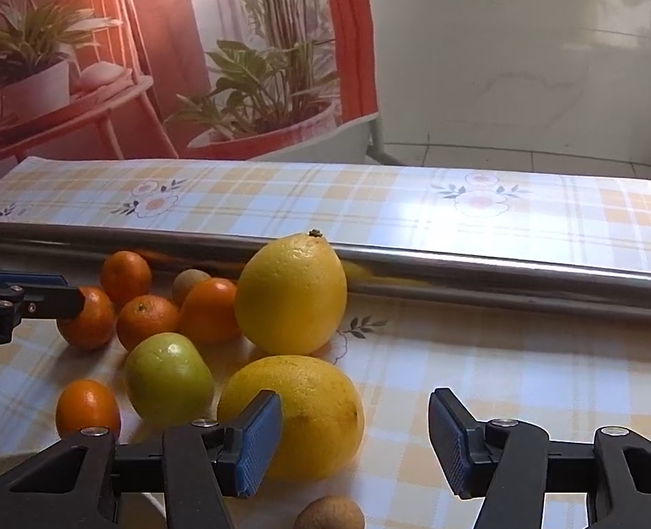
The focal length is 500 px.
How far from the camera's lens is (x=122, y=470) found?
86 millimetres

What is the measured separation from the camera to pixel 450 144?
1365 millimetres

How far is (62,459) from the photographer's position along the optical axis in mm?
78

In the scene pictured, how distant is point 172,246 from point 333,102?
2.824 feet

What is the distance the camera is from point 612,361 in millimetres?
224

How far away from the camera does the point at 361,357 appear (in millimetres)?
260

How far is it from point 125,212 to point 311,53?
72.5cm

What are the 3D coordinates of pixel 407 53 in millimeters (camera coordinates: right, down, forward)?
(207, -551, 1216)

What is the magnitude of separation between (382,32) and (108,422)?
1208mm

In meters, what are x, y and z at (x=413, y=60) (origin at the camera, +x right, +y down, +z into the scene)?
(0.224, -0.536, 1.224)

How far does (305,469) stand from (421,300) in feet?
0.39

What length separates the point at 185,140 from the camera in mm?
998

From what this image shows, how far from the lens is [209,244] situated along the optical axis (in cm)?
31.0

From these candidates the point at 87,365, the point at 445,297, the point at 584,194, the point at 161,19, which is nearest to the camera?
the point at 445,297

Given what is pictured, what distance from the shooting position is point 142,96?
89.9cm

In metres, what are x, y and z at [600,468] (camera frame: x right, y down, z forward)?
(0.048, 0.036, 0.073)

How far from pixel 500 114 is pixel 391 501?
125.7cm

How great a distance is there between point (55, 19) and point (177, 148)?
380mm

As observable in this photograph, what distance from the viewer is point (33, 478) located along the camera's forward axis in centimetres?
7.1

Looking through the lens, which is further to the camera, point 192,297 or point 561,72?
point 561,72

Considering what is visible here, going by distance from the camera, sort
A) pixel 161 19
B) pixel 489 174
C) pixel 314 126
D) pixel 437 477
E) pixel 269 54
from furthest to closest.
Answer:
1. pixel 314 126
2. pixel 269 54
3. pixel 161 19
4. pixel 489 174
5. pixel 437 477

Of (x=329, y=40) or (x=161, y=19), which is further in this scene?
(x=329, y=40)
